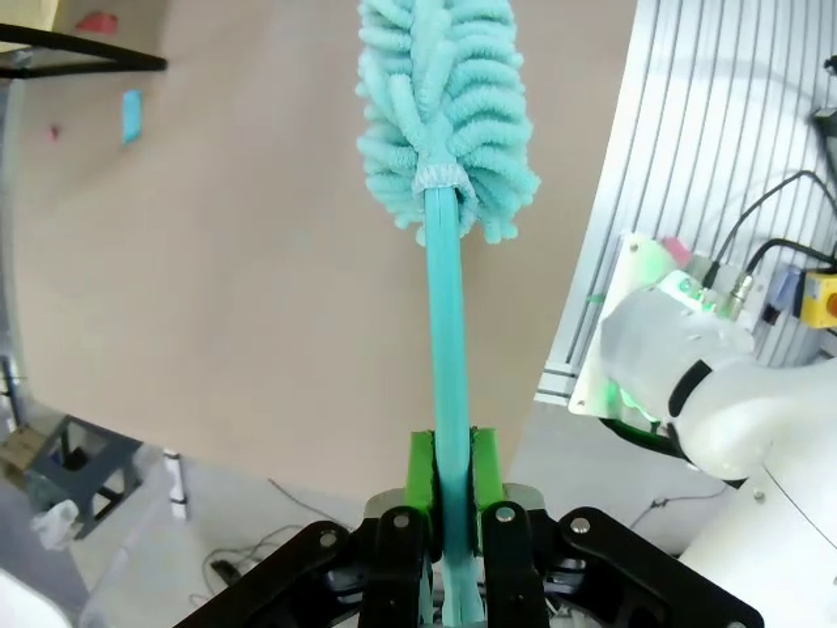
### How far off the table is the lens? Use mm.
391

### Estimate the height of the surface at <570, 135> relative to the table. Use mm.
0

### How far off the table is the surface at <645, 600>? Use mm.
337

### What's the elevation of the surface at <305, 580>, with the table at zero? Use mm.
327

